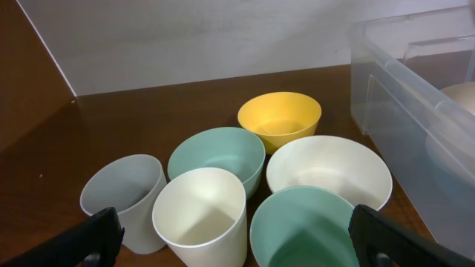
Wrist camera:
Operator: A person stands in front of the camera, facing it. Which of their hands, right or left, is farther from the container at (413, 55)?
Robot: Right.
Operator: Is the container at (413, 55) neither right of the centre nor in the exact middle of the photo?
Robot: No.
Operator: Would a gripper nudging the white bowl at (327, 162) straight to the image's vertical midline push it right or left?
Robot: Left.
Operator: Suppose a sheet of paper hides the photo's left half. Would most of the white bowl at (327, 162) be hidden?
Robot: No.
